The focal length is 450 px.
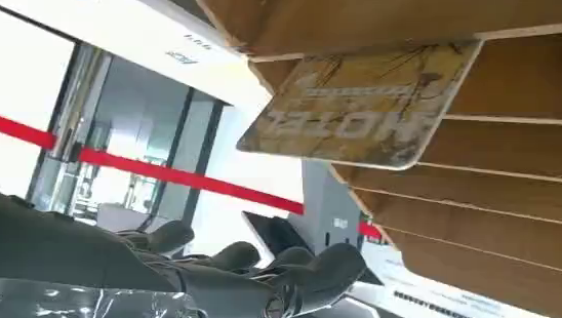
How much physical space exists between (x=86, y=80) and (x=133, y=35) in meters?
1.173

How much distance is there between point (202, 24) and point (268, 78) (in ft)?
0.567

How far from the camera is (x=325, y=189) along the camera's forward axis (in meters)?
1.500

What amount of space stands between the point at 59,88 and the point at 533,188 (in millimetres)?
3582

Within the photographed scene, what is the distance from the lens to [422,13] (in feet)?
0.318

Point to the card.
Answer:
[363, 106]

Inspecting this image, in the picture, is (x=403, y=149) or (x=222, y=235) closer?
(x=403, y=149)

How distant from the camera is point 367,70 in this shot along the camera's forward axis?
10.2 cm

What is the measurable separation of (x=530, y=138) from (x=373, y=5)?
0.055 meters

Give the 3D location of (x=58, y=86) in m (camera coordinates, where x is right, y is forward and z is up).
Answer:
(-1.676, 3.220, 0.546)

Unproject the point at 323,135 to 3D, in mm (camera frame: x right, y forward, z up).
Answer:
(9, 97, 5)

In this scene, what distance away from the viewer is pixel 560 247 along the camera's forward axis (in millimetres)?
148

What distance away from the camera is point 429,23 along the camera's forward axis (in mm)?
94

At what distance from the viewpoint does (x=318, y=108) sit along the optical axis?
0.338ft

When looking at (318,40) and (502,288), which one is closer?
(318,40)

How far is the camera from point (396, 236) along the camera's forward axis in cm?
20.5

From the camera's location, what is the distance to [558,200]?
13.1 cm

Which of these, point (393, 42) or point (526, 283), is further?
point (526, 283)
